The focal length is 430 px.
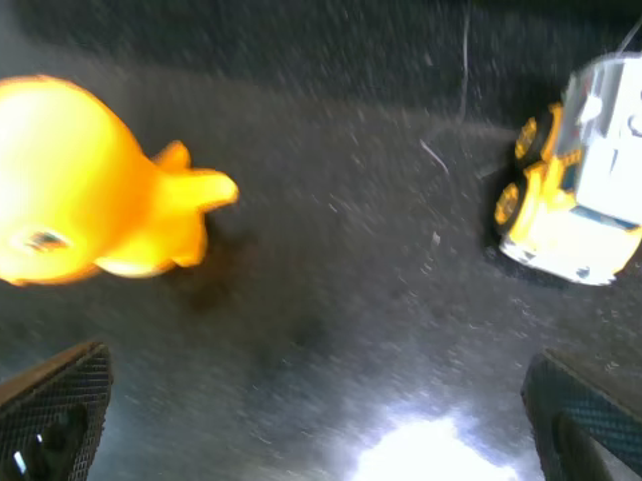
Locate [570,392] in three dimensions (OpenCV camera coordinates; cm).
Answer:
(4.7, 2.9, 8.5)

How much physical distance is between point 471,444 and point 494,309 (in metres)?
0.075

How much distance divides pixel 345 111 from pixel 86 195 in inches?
7.48

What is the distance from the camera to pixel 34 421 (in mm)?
70

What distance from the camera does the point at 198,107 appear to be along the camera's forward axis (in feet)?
0.941

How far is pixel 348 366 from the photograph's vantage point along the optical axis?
245 mm

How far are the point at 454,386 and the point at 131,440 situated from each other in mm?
180

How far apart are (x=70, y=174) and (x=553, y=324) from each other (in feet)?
0.840

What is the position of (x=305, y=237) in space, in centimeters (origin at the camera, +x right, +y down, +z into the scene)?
(-1.0, -0.2, 26.5)

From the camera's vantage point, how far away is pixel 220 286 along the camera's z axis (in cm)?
25.4

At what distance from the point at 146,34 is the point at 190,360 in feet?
0.754

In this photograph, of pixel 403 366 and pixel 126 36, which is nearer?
pixel 403 366

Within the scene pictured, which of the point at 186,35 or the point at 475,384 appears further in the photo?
the point at 186,35

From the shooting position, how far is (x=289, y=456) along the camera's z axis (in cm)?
23.0

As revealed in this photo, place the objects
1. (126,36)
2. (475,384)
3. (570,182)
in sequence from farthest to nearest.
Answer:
(126,36)
(475,384)
(570,182)

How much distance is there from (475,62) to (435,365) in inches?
8.03

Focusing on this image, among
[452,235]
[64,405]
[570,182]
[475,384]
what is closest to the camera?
[64,405]

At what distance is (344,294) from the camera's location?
0.841 feet

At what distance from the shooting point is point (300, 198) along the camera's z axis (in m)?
0.272

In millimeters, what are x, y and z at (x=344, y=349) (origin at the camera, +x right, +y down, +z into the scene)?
(13, 62, 247)

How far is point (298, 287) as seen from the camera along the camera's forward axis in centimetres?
25.6

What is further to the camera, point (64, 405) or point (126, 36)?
point (126, 36)

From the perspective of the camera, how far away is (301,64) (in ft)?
0.977
